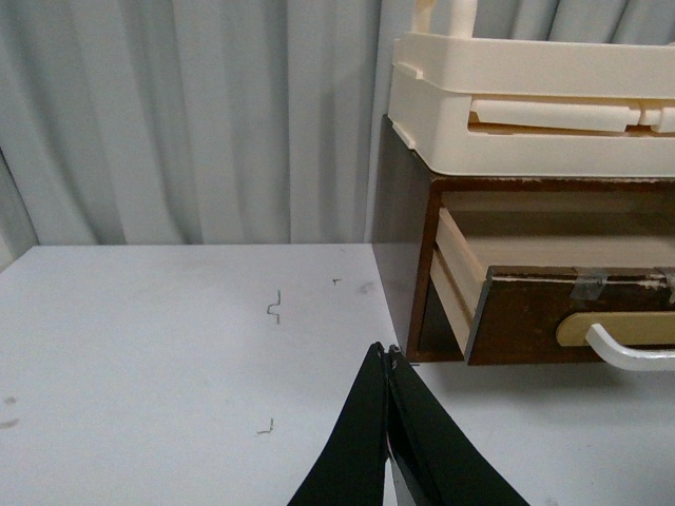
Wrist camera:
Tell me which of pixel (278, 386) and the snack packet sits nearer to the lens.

This image doesn't seem to have a snack packet in it.

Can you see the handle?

Yes

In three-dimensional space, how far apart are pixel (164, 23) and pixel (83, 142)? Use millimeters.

Measured point to point, pixel (164, 23) and pixel (83, 142) are 207 millimeters apart.

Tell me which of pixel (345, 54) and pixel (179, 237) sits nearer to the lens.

Looking at pixel (345, 54) and pixel (179, 237), the camera sits closer to pixel (345, 54).

